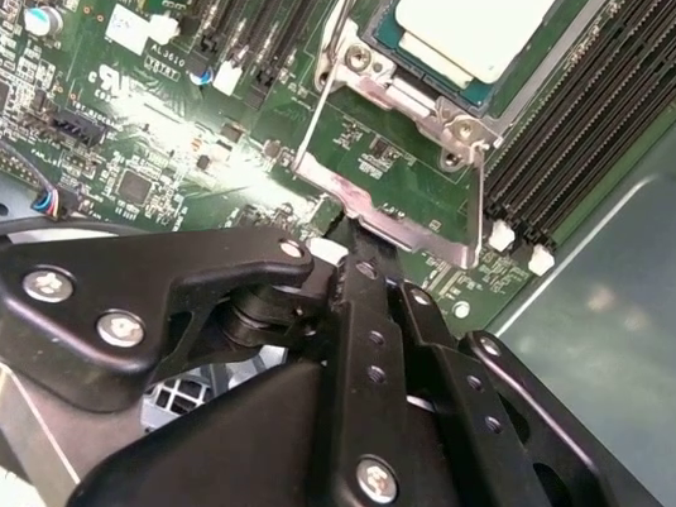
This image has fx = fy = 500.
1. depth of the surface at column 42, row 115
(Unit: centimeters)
18.4
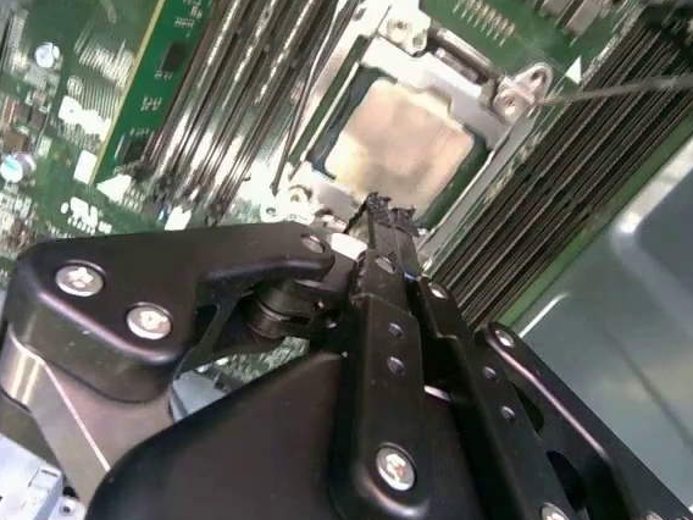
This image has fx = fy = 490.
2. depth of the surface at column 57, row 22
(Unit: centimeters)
16.0
